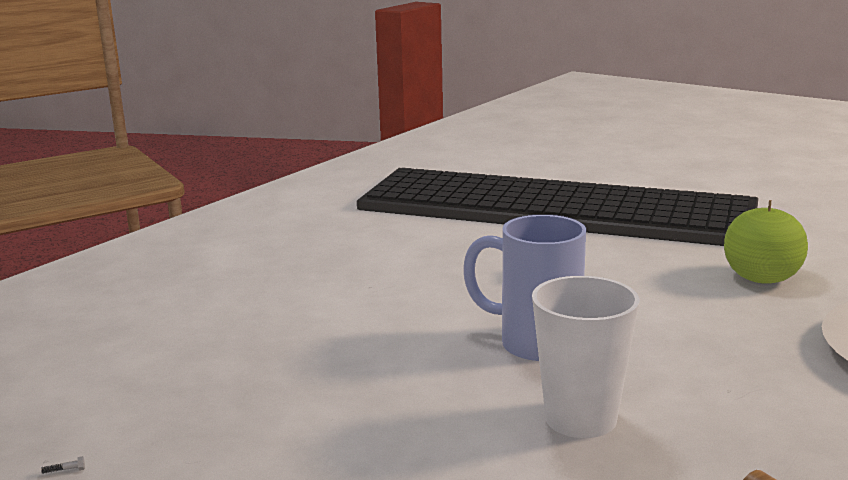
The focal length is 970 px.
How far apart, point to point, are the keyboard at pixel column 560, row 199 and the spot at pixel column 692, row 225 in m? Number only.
0.154
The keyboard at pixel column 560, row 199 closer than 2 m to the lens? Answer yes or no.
Yes
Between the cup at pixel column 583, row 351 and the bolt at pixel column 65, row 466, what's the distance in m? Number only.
0.351
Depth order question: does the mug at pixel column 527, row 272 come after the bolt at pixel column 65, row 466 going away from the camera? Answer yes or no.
Yes
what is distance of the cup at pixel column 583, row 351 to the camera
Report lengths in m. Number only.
0.635
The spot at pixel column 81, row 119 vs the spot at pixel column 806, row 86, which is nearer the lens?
spot at pixel column 806, row 86
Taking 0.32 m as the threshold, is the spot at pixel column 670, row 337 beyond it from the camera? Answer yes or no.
Yes
